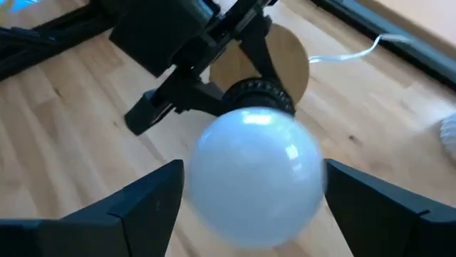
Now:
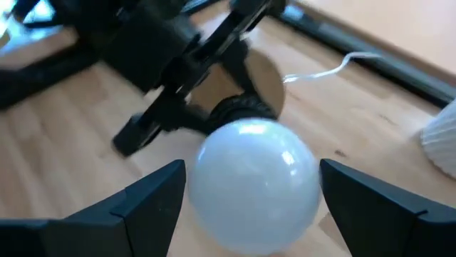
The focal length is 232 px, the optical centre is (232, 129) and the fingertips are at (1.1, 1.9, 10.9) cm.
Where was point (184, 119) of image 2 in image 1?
[197, 98]
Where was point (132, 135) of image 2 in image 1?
[143, 113]
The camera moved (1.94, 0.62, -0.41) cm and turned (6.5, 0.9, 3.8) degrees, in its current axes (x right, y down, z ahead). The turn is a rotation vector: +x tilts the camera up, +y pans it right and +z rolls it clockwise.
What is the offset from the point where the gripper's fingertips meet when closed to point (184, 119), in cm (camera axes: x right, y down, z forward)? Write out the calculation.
Match in image 1: (197, 98)
Lens distortion: small
With the camera's turn undone = (197, 98) rotated by (-6.5, -0.9, -3.8) degrees = (192, 127)
Disparity in x = 192 - 184 = 8 px, too small to triangulate
Depth ≈ 19.2 cm
Right of the camera = (x - centre x) * depth / focal length = (184 - 232) * 19.2 / 232 = -4.0 cm
Down from the camera = (y - centre y) * depth / focal length = (119 - 129) * 19.2 / 232 = -0.8 cm
From the fingertips = (right, down, depth) - fingertips = (-4.0, -0.8, 19.2) - (1.1, 1.9, 10.9) = (-5.1, -2.7, 8.3) cm
Would closing now pinch that exact spot? no
